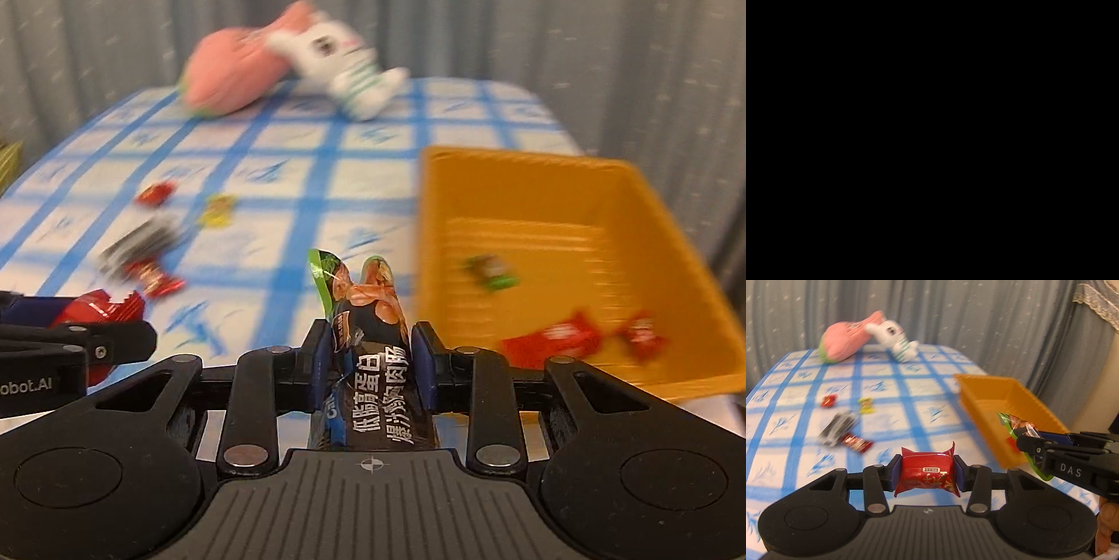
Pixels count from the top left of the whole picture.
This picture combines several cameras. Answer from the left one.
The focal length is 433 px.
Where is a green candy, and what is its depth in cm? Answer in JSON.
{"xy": [491, 274], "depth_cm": 32.6}
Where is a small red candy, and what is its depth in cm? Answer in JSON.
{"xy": [643, 332], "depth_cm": 25.9}
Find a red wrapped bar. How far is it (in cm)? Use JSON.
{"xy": [553, 340], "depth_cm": 25.3}
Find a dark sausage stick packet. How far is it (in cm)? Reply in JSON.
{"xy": [373, 348], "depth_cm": 12.4}
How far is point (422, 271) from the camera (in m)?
0.258
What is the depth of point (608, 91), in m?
0.779
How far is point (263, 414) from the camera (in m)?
0.068
